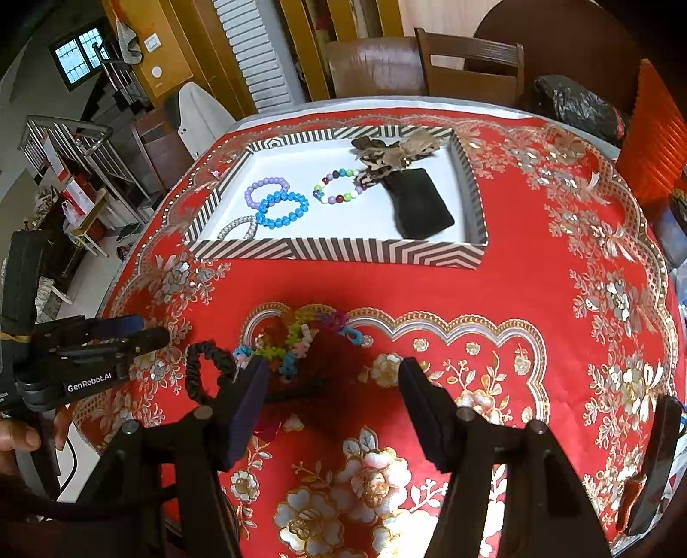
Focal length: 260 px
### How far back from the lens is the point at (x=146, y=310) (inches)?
11.4 inches.

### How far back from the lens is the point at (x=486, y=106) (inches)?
15.9 inches.

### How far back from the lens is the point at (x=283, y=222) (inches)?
11.7 inches.

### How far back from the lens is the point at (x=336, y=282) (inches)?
9.8 inches.

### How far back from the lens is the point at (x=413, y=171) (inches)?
10.8 inches.

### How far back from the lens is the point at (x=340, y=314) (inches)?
9.1 inches.

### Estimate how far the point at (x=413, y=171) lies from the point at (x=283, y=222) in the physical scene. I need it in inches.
6.5 inches.

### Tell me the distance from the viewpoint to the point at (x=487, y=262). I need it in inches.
8.8 inches.

